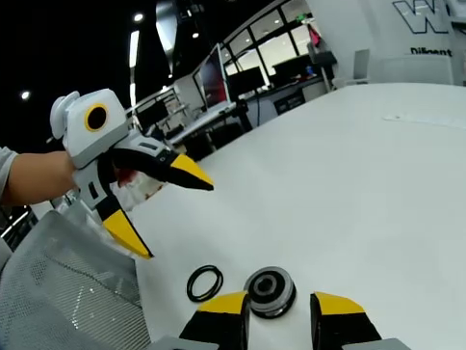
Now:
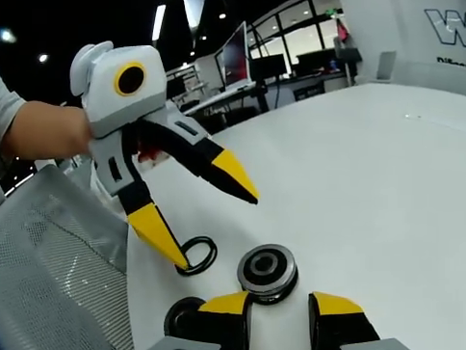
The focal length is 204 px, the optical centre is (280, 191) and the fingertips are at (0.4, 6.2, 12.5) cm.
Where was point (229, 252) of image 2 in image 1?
[233, 276]
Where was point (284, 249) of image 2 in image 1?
[281, 270]
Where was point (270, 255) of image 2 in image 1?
[270, 276]
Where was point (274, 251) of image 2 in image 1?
[273, 272]
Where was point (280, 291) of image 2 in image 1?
[280, 307]
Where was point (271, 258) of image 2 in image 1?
[270, 280]
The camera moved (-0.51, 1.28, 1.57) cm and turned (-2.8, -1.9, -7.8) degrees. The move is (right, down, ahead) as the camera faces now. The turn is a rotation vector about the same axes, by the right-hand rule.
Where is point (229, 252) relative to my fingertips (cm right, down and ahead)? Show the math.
Same point in image 1: (233, 276)
Lens distortion: small
Corrected for the turn = (233, 276) rotated by (2.8, 1.9, 7.8) degrees = (231, 257)
Shift in y = 257 - 252 = 5 px, too small to triangulate
Depth by eye ≈ 17.5 cm
Right of the camera ≈ -4.6 cm
Down from the camera ≈ 5.5 cm
Offset = (right, down, depth) - fingertips = (-4.6, 5.5, 17.5) - (0.4, 6.2, 12.5) = (-5.0, -0.7, 5.0) cm
Would closing now pinch that exact spot? no
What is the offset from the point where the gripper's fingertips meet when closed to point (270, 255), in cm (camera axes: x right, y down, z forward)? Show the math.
Same point in image 1: (270, 276)
Lens distortion: small
Corrected for the turn = (270, 276) rotated by (2.8, 1.9, 7.8) degrees = (266, 263)
Shift in y = 263 - 255 = 8 px, too small to triangulate
Depth by eye ≈ 13.7 cm
Right of the camera = (x - centre x) × depth / focal length = (270 - 280) × 13.7 / 204 = -0.7 cm
Down from the camera = (y - centre y) × depth / focal length = (255 - 191) × 13.7 / 204 = 4.3 cm
Offset = (right, down, depth) - fingertips = (-0.7, 4.3, 13.7) - (0.4, 6.2, 12.5) = (-1.1, -1.9, 1.2) cm
Would closing now pinch that exact spot? maybe
